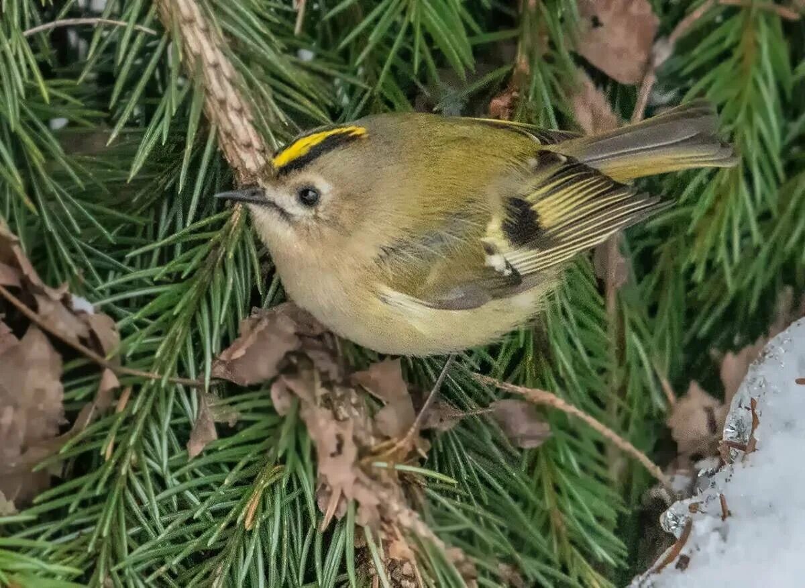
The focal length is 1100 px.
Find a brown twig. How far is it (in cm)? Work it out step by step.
Pixel: (584, 417)
Opposite edges: (475, 374), (669, 482)
Span in the image = sqrt((669 - 475)^2 + (482 - 374)^2) = 222 px
True span: about 3.5 cm
Distance = focal length * true span / span in the image = 1100 * 3.5 / 222 = 17.3 cm
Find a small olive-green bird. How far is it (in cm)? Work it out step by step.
Pixel: (455, 218)
Opposite edges: (274, 254), (733, 158)
Span in the image = sqrt((733 - 274)^2 + (254 - 158)^2) = 469 px
True span: about 8.2 cm
Distance = focal length * true span / span in the image = 1100 * 8.2 / 469 = 19.2 cm
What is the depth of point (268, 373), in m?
0.163
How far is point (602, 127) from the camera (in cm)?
20.4
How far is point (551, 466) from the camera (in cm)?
18.4
